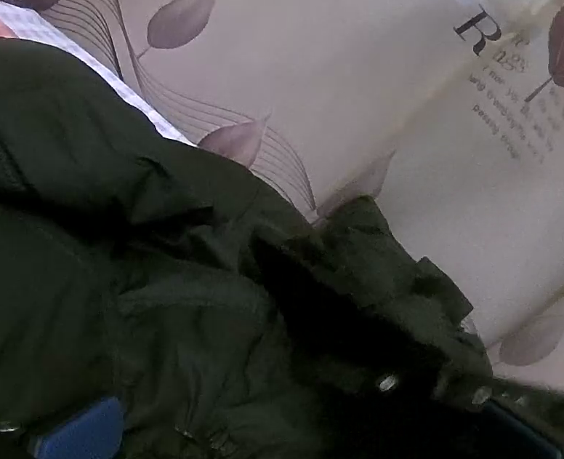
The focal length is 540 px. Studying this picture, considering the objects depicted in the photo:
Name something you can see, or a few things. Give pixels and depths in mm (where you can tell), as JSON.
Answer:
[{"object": "dark jacket", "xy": [5, 294], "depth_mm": 154}, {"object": "pink-and-white checked bedcover", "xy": [19, 22]}]

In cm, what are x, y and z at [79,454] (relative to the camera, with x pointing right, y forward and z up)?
(-4.5, 10.5, -4.9)

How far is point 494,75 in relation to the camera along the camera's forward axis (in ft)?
1.595

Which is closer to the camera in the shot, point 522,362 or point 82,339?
point 82,339

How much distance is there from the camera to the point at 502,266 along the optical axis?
1.759 feet

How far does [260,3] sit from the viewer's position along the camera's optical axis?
0.526 meters

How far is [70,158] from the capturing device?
0.206 meters

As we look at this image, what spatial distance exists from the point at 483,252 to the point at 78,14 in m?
0.519

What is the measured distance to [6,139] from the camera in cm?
18.0

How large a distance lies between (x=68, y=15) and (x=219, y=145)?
23.7 centimetres

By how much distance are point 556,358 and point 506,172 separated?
20.7cm

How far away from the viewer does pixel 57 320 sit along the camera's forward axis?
0.166 m

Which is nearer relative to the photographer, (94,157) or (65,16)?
(94,157)

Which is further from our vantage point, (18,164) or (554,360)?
(554,360)

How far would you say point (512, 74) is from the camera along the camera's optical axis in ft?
1.578

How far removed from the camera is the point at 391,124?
52.7 centimetres

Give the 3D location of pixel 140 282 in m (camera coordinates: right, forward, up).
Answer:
(-0.058, 0.213, -0.021)

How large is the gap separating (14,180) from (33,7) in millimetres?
467
